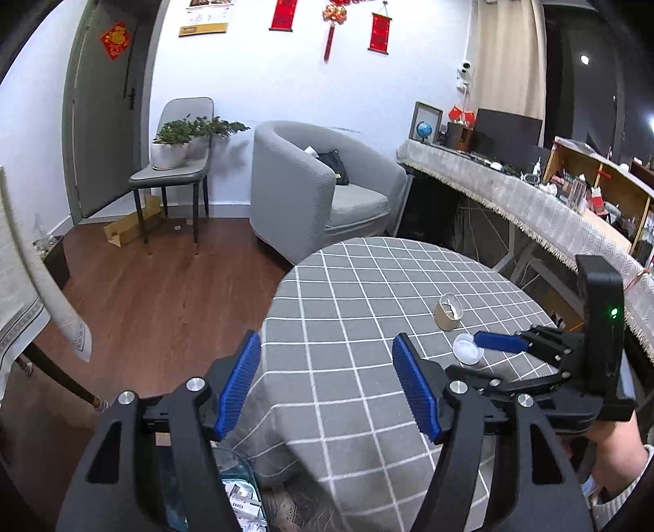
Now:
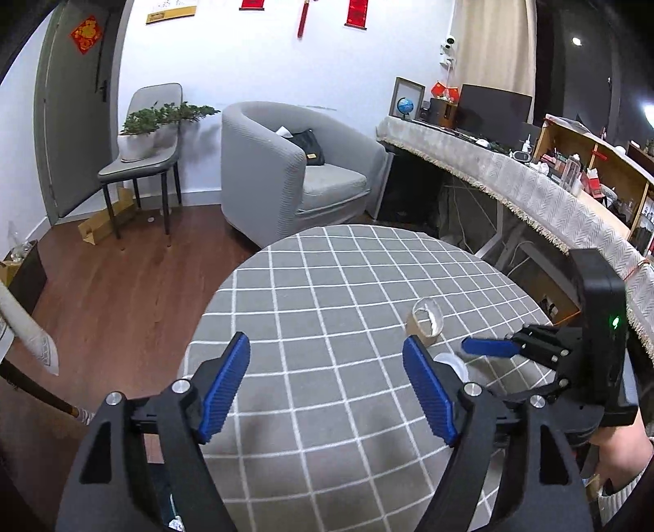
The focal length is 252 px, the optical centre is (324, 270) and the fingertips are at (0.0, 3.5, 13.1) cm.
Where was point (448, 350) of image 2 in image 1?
[467, 337]
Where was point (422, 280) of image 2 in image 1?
[443, 283]
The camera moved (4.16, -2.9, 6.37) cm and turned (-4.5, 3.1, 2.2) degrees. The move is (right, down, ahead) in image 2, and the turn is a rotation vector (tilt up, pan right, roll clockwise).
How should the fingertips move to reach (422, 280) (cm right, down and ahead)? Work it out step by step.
In image 1: (443, 283)
Lens distortion: small
With the camera's turn undone = (443, 283) rotated by (4.5, -3.1, -2.2) degrees = (427, 259)
Parallax in y = 259 − 280 = -21 px
Pixels from centre = 259 − 270 = -11 px
Depth = (focal length × move down − pixels from centre × move ahead) ÷ parallax = (252 × (-2.9) − (-11) × 6.37) ÷ (-21) = (-730.8 − (-70.07)) ÷ (-21) = -660.73 ÷ (-21) = 31.5 cm
Right of the camera ≈ 13.0 cm
Down from the camera ≈ 1.3 cm
Offset = (right, down, depth) − fingertips = (13.0, 1.3, 31.5) − (0.0, 3.5, 13.1) = (13.0, -2.2, 18.4) cm
If I closed now, would that point be between the fingertips? no
